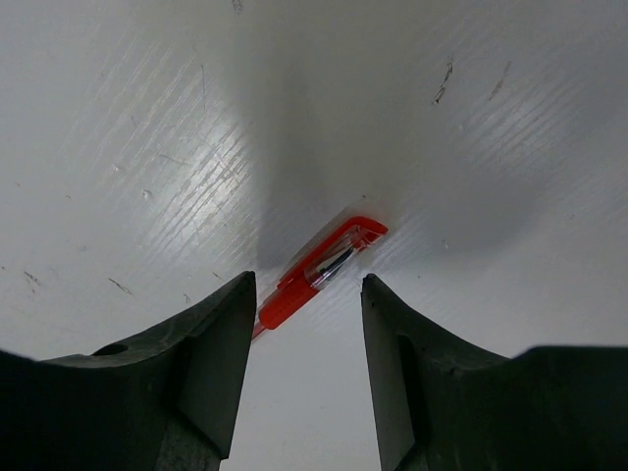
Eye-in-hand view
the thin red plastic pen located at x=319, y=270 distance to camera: 5.8 in
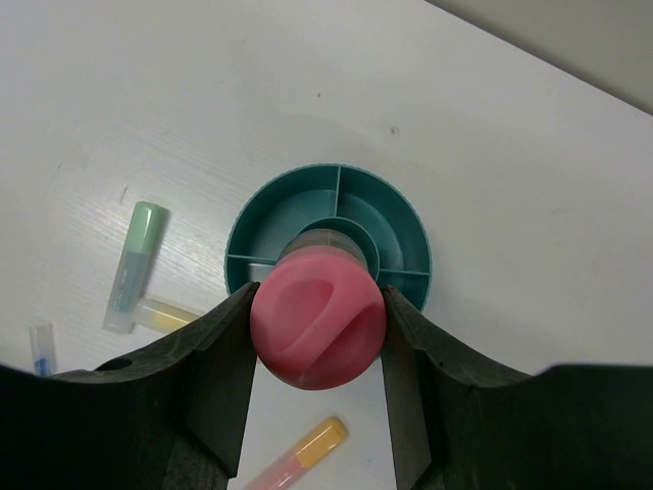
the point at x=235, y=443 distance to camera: 4.3 in
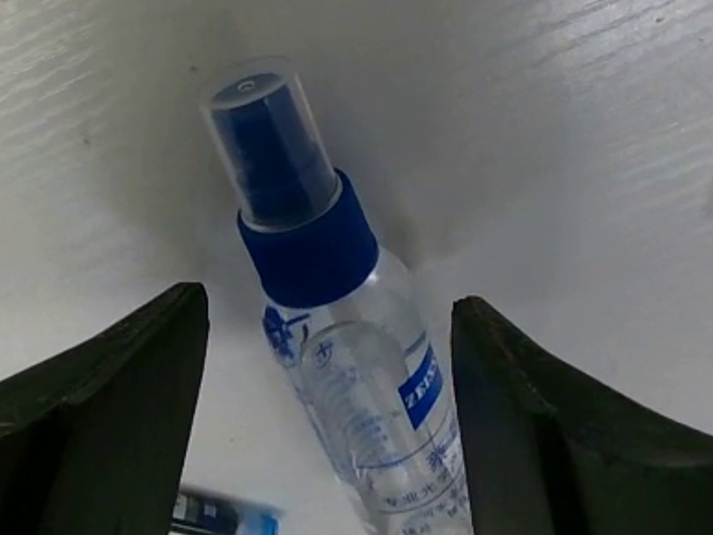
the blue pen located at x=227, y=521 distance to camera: 8.0 in
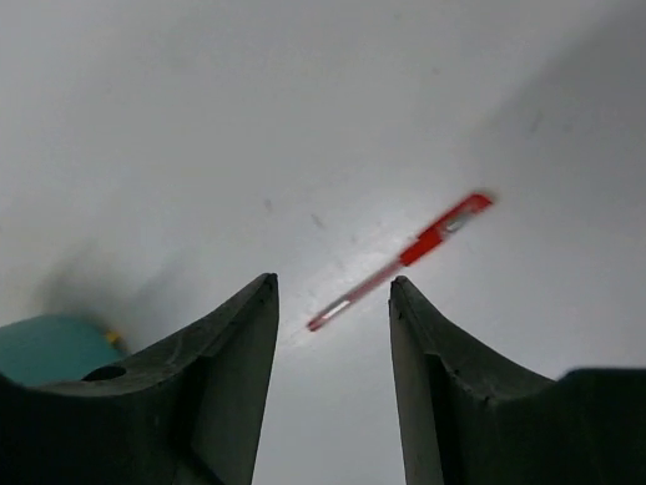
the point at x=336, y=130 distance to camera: 12.4 in
